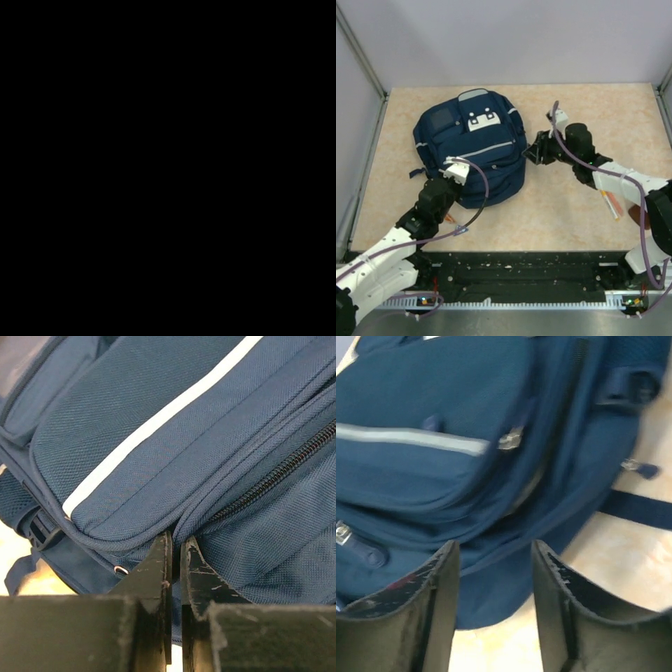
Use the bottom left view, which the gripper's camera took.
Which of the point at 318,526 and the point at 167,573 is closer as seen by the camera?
the point at 167,573

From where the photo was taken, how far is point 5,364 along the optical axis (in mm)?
264

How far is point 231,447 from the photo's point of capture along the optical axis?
0.443ft

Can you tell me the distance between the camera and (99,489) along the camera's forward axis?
15.9cm

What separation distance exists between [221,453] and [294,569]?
0.207 ft

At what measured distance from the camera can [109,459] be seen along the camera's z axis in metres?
0.167

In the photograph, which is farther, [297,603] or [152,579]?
[297,603]

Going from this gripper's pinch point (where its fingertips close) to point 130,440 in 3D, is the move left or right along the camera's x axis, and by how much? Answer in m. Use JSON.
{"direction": "left", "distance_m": 0.025}

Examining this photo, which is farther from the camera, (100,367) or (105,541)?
(100,367)

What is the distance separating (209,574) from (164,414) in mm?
103

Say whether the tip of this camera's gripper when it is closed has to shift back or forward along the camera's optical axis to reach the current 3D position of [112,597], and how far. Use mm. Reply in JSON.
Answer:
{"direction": "back", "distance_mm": 113}

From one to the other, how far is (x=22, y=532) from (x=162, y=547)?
0.191 meters

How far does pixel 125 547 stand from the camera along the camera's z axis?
0.136 metres

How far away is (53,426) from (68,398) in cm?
2.2

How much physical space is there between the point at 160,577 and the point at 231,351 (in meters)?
0.139

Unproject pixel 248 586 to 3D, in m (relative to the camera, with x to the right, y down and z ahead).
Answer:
(0.037, 0.038, 0.138)

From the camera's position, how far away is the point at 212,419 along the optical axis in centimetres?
15.2

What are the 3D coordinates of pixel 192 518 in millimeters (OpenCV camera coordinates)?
(11, 6, 129)

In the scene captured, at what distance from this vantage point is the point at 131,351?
20.0 cm

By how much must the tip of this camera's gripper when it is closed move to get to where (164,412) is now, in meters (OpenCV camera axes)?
(-0.006, -0.070, 0.019)

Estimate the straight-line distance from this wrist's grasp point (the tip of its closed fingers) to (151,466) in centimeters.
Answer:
4.0

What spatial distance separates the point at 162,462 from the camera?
0.151m

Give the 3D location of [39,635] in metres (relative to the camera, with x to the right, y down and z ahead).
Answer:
(-0.014, 0.014, 0.032)

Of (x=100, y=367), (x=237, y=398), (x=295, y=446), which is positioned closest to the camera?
(x=295, y=446)

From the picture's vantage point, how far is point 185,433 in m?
0.154

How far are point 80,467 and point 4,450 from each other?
105mm

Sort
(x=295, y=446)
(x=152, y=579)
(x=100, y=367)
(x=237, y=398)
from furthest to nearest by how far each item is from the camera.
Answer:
(x=100, y=367), (x=237, y=398), (x=295, y=446), (x=152, y=579)
